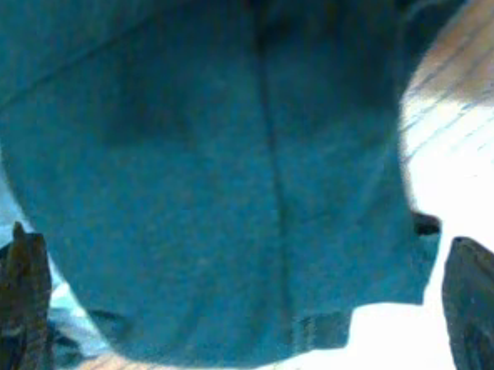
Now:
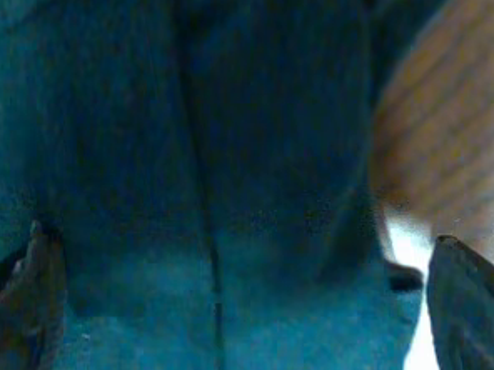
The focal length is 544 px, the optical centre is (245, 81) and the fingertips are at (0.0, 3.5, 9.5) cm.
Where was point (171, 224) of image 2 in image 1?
[248, 182]
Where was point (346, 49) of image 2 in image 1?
[384, 47]
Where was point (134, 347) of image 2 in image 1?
[217, 279]
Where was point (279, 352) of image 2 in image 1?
[330, 279]
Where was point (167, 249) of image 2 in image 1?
[245, 201]
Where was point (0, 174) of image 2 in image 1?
[117, 144]
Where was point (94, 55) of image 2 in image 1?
[193, 53]
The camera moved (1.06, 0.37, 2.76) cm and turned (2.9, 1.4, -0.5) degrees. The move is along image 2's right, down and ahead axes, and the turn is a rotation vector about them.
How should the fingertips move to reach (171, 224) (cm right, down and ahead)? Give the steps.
Match in image 1: (248, 182)
Lens distortion: small
Without the rotation = (248, 182) rotated by (-2.9, -1.4, 0.5) degrees = (234, 211)
Parallax in x = 234 − 171 = 63 px
Pixels from centre = 234 − 245 = -11 px
Depth = (focal length × move right − pixels from centre × move ahead) / parallax = (544 × 1.06 − (-11) × 2.76) / 63 = (576.64 − (-30.36)) / 63 = 607 / 63 = 9.6 cm
Right of the camera = (x − centre x) × depth / focal length = (171 − 245) × 9.6 / 544 = -1.3 cm
Down from the camera = (y − centre y) × depth / focal length = (224 − 81) × 9.6 / 544 = 2.5 cm
From the fingertips = (right, down, depth) − fingertips = (-1.3, 2.5, 9.6) − (0.0, 3.5, 9.5) = (-1.3, -1.0, 0.1) cm
If I closed now, would that point be between the fingertips? maybe
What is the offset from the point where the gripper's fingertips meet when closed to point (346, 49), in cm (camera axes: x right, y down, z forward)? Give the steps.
Match in image 1: (384, 47)
Lens distortion: small
Without the rotation = (384, 47) rotated by (-2.9, -1.4, 0.5) degrees = (370, 76)
Parallax in y = 76 − 49 = 27 px
Pixels from centre = 76 − 81 = -5 px
Depth = (focal length × move down − pixels from centre × move ahead) / parallax = (544 × 0.37 − (-5) × 2.76) / 27 = (201.28 − (-13.8)) / 27 = 215.08 / 27 = 8.0 cm
Right of the camera = (x − centre x) × depth / focal length = (346 − 245) × 8.0 / 544 = 1.5 cm
Down from the camera = (y − centre y) × depth / focal length = (49 − 81) × 8.0 / 544 = -0.5 cm
From the fingertips = (right, down, depth) − fingertips = (1.5, -0.5, 8.0) − (0.0, 3.5, 9.5) = (1.5, -4.0, -1.5) cm
If I closed now, would that point be between the fingertips? no
